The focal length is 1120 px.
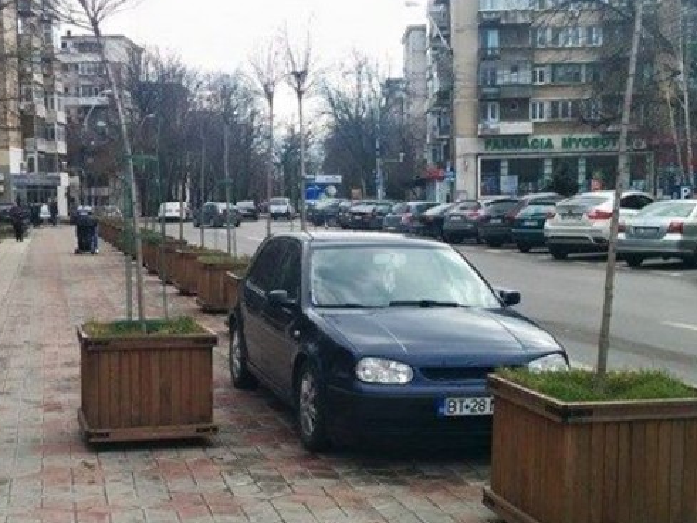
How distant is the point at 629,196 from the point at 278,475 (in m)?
24.8

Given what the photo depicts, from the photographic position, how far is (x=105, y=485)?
6559mm

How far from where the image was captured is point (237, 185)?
76456 millimetres

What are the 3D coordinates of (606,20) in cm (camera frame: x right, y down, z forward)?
(963, -896, 4284)

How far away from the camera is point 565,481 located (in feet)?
16.3

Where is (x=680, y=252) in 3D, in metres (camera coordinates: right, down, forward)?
(7.30, -0.19, 25.02)

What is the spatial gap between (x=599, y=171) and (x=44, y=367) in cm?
6925

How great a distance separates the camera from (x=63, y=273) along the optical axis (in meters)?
26.8

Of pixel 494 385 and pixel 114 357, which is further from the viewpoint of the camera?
pixel 114 357

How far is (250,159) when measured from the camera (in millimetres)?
73643

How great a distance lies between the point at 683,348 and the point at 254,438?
624cm

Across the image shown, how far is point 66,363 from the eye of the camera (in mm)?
11728

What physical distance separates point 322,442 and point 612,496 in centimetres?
272

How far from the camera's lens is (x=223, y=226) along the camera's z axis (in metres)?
57.3

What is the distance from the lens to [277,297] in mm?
8404

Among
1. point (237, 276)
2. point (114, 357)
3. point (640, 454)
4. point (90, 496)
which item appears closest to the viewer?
point (640, 454)

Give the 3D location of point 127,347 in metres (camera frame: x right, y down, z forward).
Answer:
(-1.50, 0.58, 7.49)

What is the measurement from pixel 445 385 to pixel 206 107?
4723 centimetres

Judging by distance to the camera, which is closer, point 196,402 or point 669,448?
point 669,448

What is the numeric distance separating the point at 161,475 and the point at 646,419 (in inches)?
123

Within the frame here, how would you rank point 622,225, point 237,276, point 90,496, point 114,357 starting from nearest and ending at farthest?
point 90,496, point 114,357, point 237,276, point 622,225

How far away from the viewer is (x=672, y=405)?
5029 mm

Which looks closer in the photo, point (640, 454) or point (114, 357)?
point (640, 454)
